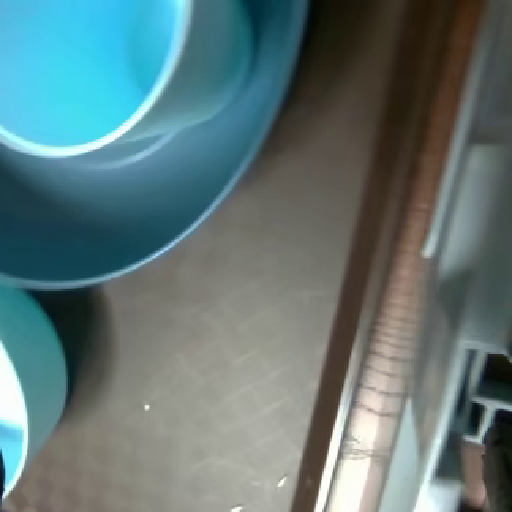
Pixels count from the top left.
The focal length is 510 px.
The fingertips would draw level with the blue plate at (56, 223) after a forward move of fourteen centimetres.
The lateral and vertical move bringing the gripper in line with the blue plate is eight centimetres to the left and zero centimetres up.
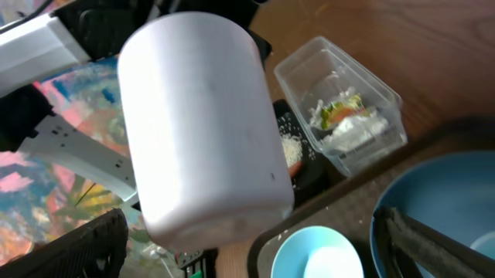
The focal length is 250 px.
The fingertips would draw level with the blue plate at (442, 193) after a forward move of eighteen centimetres.
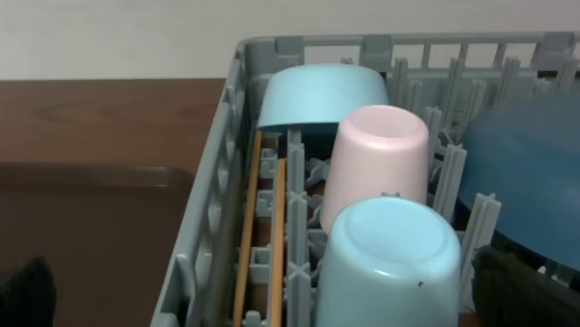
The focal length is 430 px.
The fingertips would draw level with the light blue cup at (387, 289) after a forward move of six centimetres.
